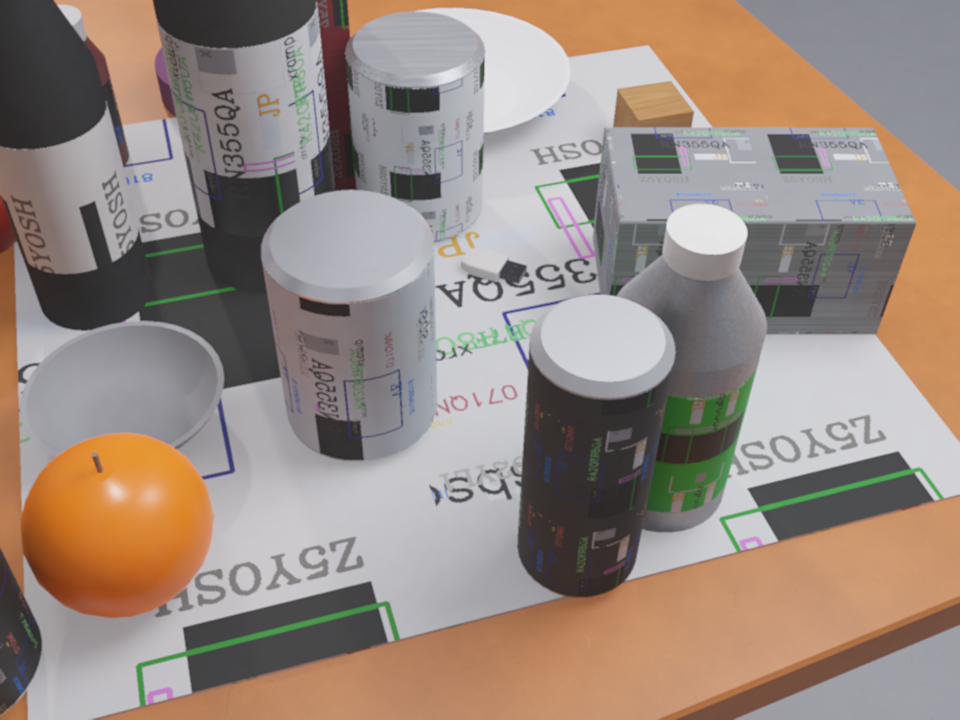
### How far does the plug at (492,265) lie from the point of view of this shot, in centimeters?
63.3 centimeters

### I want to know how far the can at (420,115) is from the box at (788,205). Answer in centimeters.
19.2 centimeters

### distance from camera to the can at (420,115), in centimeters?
59.1 centimeters

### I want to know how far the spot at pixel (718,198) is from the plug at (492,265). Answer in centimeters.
13.3 centimeters

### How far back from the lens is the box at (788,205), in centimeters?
56.1 centimeters

